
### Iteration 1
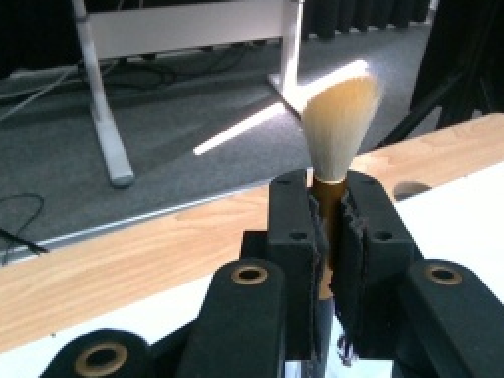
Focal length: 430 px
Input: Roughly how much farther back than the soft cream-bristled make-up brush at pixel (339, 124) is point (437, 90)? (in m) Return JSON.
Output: {"value_m": 1.323}
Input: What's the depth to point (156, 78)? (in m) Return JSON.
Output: {"value_m": 1.944}
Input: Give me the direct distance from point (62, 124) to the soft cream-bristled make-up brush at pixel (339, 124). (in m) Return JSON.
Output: {"value_m": 1.733}

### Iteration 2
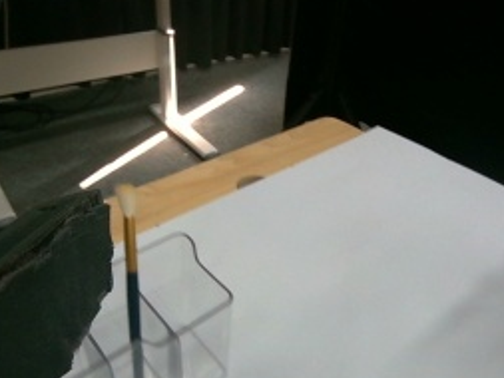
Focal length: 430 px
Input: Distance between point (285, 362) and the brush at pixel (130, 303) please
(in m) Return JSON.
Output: {"value_m": 0.138}
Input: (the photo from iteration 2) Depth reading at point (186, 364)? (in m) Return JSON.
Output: {"value_m": 0.276}
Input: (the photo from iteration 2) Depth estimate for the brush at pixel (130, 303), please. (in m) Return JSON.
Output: {"value_m": 0.267}
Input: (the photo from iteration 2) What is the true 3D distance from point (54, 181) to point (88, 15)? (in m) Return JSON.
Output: {"value_m": 0.787}
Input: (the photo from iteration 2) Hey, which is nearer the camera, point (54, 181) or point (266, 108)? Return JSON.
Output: {"value": "point (54, 181)"}
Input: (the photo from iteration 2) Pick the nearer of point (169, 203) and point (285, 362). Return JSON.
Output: {"value": "point (285, 362)"}
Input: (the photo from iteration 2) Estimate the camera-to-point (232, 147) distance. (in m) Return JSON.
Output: {"value_m": 1.801}
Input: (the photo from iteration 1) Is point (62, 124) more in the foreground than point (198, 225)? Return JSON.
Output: {"value": false}
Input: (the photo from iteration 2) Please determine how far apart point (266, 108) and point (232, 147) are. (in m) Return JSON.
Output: {"value_m": 0.433}
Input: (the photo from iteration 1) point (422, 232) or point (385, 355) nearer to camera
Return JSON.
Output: {"value": "point (385, 355)"}
